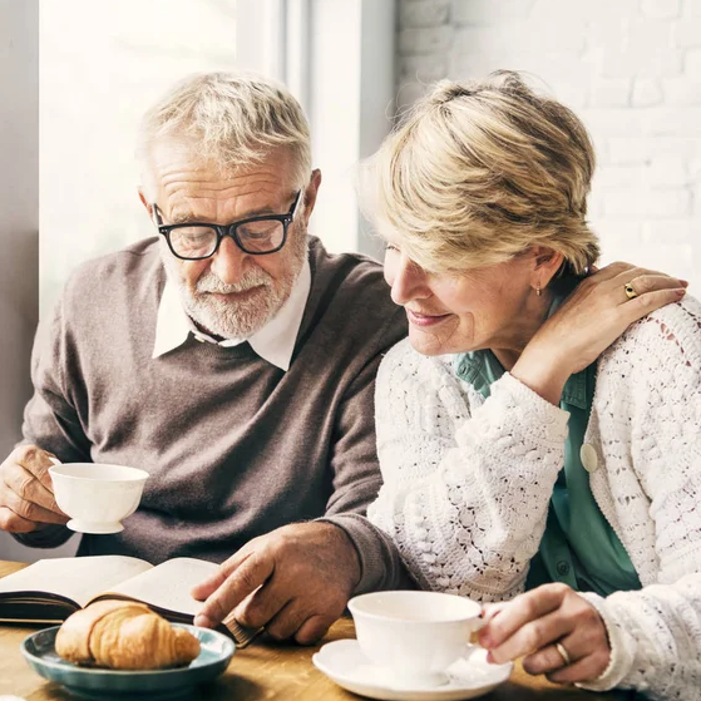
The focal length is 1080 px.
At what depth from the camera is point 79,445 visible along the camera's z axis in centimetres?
205

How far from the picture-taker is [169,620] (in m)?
1.27

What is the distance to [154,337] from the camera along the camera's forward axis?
196cm

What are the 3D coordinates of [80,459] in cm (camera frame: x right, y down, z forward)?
(-52, 21, 206)

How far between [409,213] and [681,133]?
1.81 m

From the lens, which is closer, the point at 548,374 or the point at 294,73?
the point at 548,374

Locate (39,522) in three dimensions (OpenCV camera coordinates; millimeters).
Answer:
(-519, 287, 1796)

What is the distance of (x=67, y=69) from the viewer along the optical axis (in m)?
2.45

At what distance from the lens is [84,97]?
253 centimetres

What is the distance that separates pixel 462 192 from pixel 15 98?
106 cm

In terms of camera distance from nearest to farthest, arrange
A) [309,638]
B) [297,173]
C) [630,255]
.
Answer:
1. [309,638]
2. [297,173]
3. [630,255]

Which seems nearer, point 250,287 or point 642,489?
point 642,489

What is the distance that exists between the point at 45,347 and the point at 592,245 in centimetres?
106

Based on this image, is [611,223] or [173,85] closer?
[173,85]

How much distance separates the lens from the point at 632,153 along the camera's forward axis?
10.2ft

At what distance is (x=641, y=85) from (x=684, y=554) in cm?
207

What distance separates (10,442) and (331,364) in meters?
0.74

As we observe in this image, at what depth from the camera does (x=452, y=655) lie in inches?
41.4

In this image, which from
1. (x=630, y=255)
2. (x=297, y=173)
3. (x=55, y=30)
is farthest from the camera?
(x=630, y=255)

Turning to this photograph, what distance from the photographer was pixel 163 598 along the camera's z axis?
1307 mm

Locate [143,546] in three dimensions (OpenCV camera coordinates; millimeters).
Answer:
(-362, 342, 1881)

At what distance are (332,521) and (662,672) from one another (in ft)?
1.53

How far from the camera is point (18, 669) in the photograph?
3.83 ft
